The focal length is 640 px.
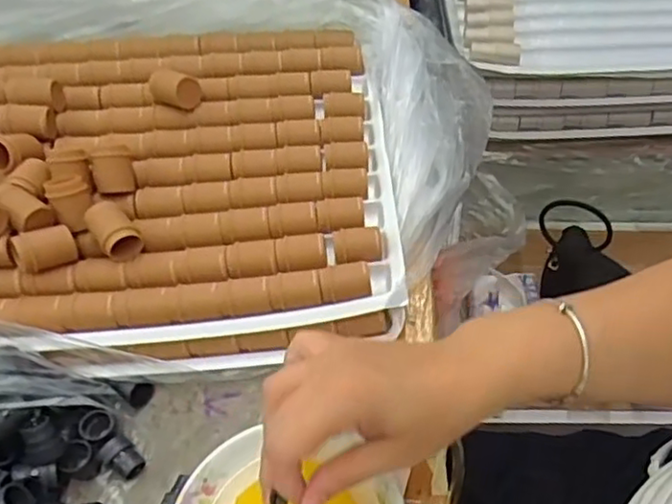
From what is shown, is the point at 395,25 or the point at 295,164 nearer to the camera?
the point at 295,164

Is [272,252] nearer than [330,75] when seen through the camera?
Yes

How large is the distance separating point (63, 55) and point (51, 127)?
0.115 metres

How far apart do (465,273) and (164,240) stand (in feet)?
1.170

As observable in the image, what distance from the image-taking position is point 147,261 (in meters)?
0.467

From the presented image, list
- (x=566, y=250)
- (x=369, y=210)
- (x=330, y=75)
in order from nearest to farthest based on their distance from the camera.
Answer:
(x=369, y=210) < (x=330, y=75) < (x=566, y=250)

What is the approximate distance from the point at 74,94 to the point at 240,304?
0.252 metres

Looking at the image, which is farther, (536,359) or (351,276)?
(351,276)

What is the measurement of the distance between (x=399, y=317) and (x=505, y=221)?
1.496ft

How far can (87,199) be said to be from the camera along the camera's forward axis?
478 millimetres

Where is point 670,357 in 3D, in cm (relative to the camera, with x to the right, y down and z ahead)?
(19.2, 6.1, 33.7)

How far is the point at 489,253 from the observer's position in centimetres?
72.4

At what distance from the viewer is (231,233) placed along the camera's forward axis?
476 millimetres

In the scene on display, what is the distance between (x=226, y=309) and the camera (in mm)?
445

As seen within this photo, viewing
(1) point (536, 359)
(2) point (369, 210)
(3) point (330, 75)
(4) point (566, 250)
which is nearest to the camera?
(1) point (536, 359)

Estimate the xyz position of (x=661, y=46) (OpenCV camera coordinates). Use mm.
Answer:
(390, -242, 743)

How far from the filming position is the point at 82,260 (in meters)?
0.470

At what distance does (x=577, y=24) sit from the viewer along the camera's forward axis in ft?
2.552

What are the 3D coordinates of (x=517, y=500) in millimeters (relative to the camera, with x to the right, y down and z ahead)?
(141, 193, 463)

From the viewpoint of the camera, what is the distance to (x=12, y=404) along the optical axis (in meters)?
0.398

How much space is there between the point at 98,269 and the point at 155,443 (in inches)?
4.89

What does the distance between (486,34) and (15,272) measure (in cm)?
55.2

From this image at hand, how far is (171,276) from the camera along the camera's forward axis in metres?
0.461
